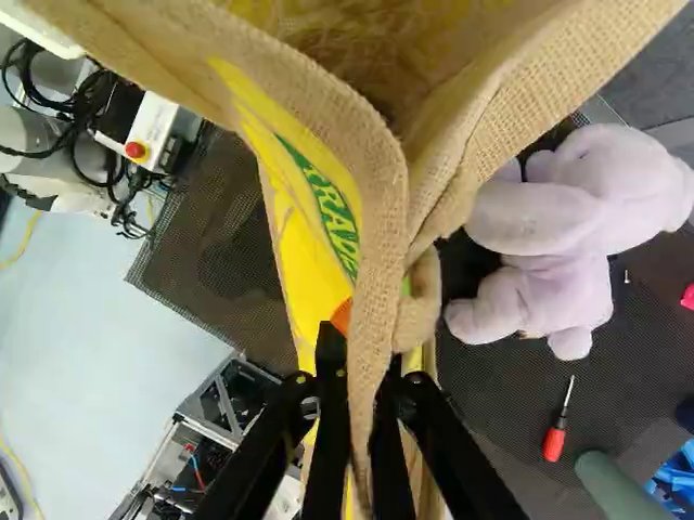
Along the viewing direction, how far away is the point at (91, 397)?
46.9 inches.

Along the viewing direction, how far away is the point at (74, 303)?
43.5 inches.

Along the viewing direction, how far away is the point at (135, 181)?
22.0 inches.

